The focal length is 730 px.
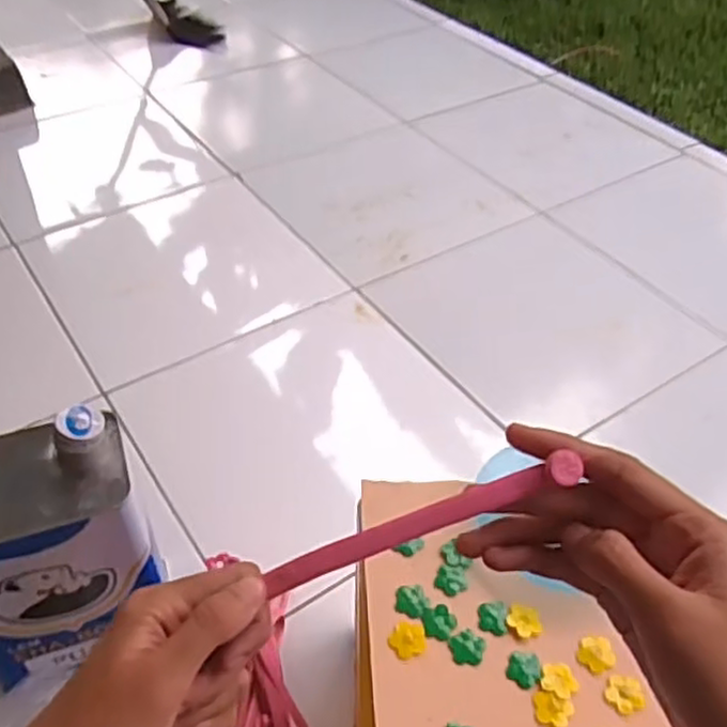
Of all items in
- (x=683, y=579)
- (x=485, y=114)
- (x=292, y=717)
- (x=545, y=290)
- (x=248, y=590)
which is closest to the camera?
(x=683, y=579)

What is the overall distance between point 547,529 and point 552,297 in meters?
0.910

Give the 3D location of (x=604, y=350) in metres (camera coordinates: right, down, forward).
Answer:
(0.348, -0.019, 1.060)

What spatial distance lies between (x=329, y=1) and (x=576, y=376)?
4.460ft

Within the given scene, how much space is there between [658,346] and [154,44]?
1.359 m

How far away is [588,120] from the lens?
1487mm

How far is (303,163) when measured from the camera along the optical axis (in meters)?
1.321

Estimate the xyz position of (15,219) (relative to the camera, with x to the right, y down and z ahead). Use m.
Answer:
(-0.746, -0.308, 1.572)

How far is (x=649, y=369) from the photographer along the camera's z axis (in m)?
1.023

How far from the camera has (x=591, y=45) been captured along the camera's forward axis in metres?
2.167

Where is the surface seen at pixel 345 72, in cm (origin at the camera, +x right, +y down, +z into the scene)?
(-4.2, -69.0, 173.8)

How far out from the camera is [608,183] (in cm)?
138.8

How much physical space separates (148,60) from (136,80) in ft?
0.453

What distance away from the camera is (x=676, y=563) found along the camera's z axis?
0.258m

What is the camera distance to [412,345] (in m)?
1.002

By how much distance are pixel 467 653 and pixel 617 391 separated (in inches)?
23.94

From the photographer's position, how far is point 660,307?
1114 mm

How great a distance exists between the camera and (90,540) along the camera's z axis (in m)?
0.768

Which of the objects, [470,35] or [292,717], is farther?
[470,35]

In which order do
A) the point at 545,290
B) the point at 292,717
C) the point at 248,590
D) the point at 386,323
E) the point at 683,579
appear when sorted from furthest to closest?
the point at 545,290, the point at 386,323, the point at 292,717, the point at 248,590, the point at 683,579

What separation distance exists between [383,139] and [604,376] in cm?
60.0

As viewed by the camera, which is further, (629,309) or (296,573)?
(629,309)

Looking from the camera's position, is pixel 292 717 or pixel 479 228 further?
pixel 479 228
